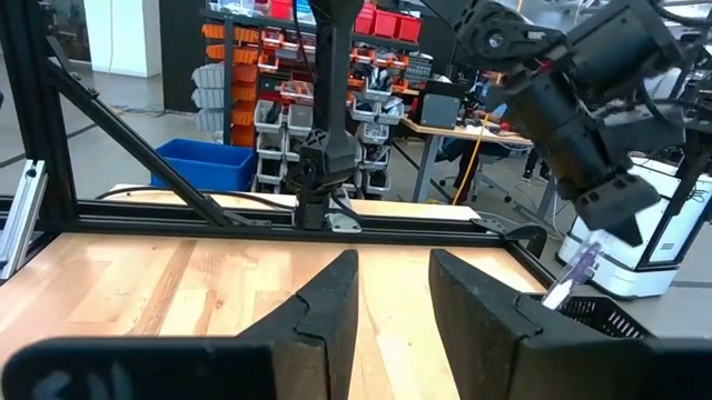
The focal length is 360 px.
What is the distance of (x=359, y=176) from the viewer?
7.673 feet

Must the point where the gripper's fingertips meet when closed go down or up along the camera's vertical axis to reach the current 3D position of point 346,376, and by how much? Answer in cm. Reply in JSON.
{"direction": "down", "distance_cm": 2.1}

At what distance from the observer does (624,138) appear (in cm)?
32.9

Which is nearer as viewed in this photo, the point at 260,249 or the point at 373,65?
the point at 260,249

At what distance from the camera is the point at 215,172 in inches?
80.58

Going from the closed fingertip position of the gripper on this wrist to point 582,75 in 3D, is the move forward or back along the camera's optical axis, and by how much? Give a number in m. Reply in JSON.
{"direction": "forward", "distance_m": 0.212}

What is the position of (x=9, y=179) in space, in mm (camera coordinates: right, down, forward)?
(-2358, -147, 2413)

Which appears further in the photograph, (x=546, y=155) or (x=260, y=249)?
(x=260, y=249)

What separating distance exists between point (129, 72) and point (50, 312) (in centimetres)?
499.4

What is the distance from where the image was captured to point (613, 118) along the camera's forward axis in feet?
1.098

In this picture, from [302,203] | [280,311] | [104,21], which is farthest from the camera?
[104,21]

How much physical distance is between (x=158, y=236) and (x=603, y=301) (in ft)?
2.072

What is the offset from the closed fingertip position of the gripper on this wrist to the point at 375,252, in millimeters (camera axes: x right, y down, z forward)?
(19, 67, 484)

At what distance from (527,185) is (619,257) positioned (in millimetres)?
1669

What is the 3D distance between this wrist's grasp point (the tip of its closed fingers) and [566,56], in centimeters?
31.8

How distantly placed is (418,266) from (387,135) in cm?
177.9

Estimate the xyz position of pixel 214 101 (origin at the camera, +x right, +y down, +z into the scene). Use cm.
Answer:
(-101.0, -70.1, 252.2)

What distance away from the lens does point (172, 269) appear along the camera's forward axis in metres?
0.475

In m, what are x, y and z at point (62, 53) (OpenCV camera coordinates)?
(-0.368, -0.184, 0.445)

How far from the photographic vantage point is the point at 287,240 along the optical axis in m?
0.585

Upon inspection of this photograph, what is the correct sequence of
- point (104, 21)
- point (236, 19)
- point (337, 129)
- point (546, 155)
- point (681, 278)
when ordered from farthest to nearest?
1. point (104, 21)
2. point (681, 278)
3. point (236, 19)
4. point (337, 129)
5. point (546, 155)

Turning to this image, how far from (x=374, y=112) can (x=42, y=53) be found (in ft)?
6.041

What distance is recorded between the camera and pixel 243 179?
7.017 feet

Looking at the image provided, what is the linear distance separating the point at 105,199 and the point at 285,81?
167.0cm

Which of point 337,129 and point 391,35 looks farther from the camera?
point 391,35

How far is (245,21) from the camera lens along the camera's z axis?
2276mm

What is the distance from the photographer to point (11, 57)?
41.3cm
